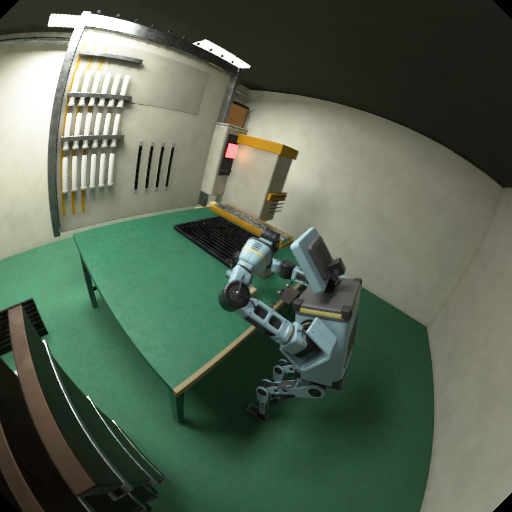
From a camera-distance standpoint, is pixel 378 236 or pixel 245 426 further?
pixel 378 236

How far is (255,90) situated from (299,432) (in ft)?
19.025

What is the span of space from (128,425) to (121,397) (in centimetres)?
24.0

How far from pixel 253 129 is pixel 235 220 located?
298.5cm

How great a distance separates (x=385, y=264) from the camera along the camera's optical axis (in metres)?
3.387

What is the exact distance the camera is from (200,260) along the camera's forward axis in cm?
155.0

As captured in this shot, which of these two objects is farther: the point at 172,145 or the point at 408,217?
the point at 408,217

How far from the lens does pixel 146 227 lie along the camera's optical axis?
1.736 metres

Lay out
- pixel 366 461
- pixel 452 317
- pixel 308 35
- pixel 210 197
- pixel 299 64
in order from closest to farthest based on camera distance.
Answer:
1. pixel 366 461
2. pixel 308 35
3. pixel 299 64
4. pixel 452 317
5. pixel 210 197

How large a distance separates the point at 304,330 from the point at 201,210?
6.793ft

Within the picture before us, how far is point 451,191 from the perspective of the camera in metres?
2.330

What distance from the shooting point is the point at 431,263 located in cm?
285.0

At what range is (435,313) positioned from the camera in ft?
9.636

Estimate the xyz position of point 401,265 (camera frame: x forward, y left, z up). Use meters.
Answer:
(3.208, -2.665, -0.174)

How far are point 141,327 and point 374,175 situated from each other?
386.0 cm

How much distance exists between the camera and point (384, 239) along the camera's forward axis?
329.3cm

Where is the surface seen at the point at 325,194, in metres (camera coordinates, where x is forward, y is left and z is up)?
(3.706, -1.313, 1.162)

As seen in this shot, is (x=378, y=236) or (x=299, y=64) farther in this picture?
(x=378, y=236)

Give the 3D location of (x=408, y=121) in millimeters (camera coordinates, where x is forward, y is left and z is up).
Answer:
(2224, -2425, 2139)

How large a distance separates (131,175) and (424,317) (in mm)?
5163

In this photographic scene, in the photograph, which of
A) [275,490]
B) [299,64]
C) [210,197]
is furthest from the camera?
[210,197]

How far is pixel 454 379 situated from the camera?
4.845 feet

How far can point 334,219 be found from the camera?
12.288 feet
